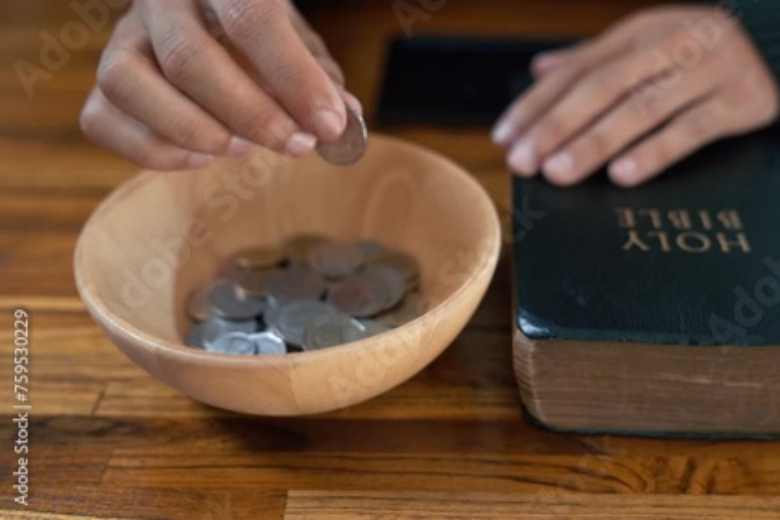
Question: what depth is the silver coin located at (297, 319) at
[m]
Answer: 0.537 m

Question: How far back from the lens is the pile of coin located at (305, 297) (m)?
Answer: 0.557 m

Question: Distance from camera to the wooden bowl located at (262, 212): does it exceed 1 m? (yes/no)
Answer: no

Question: Tell me the distance from the camera to the spot at (393, 59). [m]
Answer: 0.755 m

Question: Which is at less depth: the spot at (408, 82) or the spot at (502, 332)?
Answer: the spot at (502, 332)

Question: how far away is the spot at (747, 45) from the camera in this shot
[m]
Answer: 0.659 m

